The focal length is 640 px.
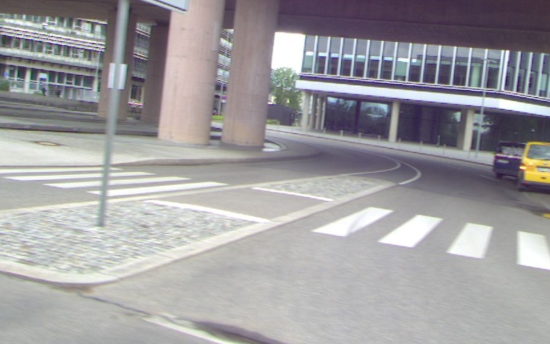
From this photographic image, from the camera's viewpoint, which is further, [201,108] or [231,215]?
[201,108]

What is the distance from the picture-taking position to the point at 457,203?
16.3m

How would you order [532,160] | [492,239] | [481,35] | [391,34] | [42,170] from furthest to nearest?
[391,34], [481,35], [532,160], [42,170], [492,239]

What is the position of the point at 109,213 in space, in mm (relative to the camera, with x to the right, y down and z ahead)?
(-2257, 548, 9146)

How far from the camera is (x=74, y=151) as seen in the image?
1785cm

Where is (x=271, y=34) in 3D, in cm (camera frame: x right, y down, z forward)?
(-10, -607, 2944)

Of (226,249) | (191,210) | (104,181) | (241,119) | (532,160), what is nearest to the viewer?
(226,249)

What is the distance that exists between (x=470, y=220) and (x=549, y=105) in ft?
189

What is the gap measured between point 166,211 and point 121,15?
38265mm

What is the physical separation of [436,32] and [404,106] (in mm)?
39127

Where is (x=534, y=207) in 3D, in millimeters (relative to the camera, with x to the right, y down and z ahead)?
(7646, 1013, 18466)

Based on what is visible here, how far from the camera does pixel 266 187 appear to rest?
1442cm

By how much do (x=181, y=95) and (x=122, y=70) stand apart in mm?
22248

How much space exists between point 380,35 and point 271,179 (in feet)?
88.8

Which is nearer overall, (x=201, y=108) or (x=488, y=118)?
(x=201, y=108)

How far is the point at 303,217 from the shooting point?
10865 mm

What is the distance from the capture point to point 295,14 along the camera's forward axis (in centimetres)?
3931

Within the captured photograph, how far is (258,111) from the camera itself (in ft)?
96.9

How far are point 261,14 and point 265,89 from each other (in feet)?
10.8

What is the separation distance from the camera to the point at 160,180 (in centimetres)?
1408

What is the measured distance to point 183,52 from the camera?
81.7 feet

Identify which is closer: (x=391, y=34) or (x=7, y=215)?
(x=7, y=215)

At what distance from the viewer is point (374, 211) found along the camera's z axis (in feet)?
41.7
